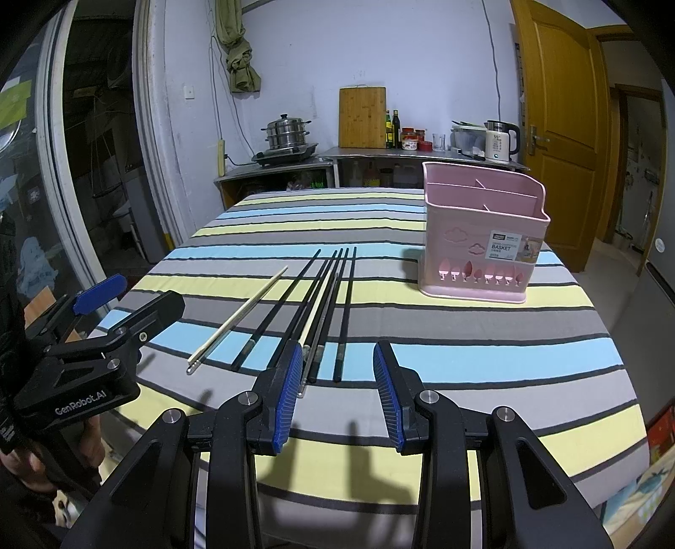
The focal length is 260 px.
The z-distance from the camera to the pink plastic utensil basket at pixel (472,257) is 256 millimeters.
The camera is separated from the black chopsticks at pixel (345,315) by 283 millimeters.
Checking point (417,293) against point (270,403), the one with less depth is point (270,403).
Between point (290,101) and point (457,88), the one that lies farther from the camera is point (290,101).
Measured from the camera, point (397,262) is 364 millimeters away.
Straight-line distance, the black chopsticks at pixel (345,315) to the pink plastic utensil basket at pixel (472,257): 155 millimeters.
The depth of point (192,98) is 1034 millimeters.
